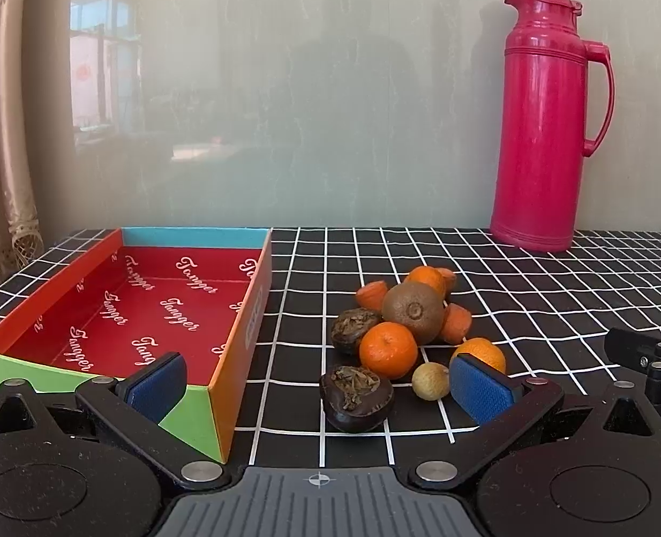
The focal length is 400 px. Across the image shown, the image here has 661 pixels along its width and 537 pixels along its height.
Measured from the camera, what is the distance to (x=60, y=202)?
570 mm

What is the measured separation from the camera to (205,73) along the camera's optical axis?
50.6 cm

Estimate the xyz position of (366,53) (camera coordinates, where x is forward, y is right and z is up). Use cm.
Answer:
(50.2, 5.1, 30.0)

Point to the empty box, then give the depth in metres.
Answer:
(127, 318), 0.312 metres

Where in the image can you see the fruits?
(402,333)

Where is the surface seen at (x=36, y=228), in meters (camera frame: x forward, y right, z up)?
(0.528, -0.485, 0.064)

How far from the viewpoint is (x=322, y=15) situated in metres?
0.48

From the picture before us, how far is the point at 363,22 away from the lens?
0.48 metres

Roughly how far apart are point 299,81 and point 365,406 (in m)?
0.46

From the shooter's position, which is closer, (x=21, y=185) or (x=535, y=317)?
(x=535, y=317)

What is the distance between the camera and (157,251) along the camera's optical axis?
377 mm

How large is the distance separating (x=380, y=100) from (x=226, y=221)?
29.0cm

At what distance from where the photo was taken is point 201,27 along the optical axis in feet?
1.57

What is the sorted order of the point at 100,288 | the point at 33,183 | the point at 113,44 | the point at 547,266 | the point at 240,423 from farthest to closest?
the point at 33,183, the point at 113,44, the point at 547,266, the point at 100,288, the point at 240,423

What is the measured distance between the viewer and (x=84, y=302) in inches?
11.76

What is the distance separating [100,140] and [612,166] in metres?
0.86

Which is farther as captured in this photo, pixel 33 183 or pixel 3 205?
pixel 33 183

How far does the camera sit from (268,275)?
353 millimetres

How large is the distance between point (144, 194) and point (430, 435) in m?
0.54
